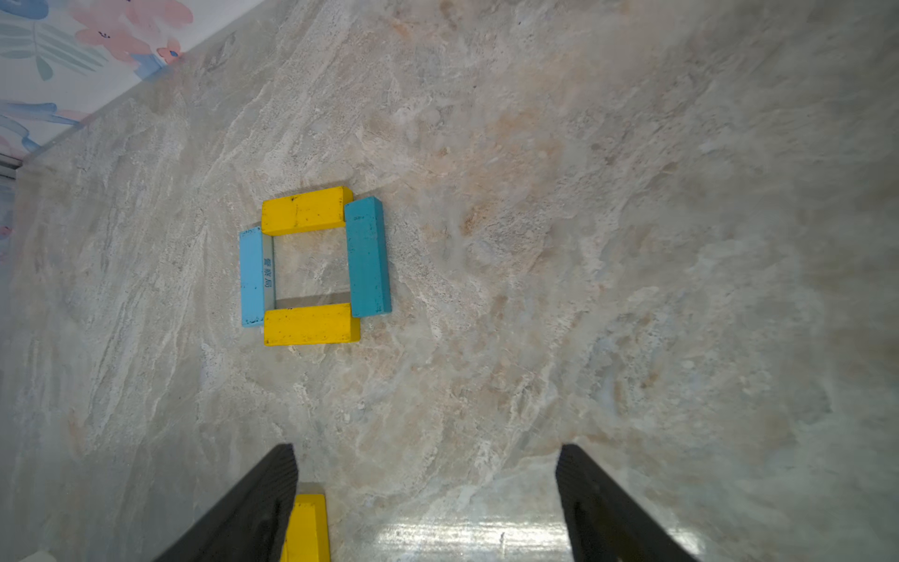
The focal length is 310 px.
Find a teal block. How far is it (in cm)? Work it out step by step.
Pixel: (366, 240)
Edges: (361, 199), (372, 315)
Size in pixels = sqrt((372 - 361)^2 + (315 - 199)^2) = 117 px
True size ≈ 9.0 cm
Distance from the camera = focal length * true size / size in pixels = 310 * 9.0 / 117 = 23.8 cm
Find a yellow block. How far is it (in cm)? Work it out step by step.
Pixel: (310, 211)
Edges: (304, 193), (309, 230)
Size in pixels = sqrt((309 - 304)^2 + (230 - 193)^2) = 37 px
True size ≈ 3.2 cm
Distance from the camera = focal length * true size / size in pixels = 310 * 3.2 / 37 = 26.8 cm
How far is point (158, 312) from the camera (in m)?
0.356
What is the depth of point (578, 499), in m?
0.082
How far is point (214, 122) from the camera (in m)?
0.360
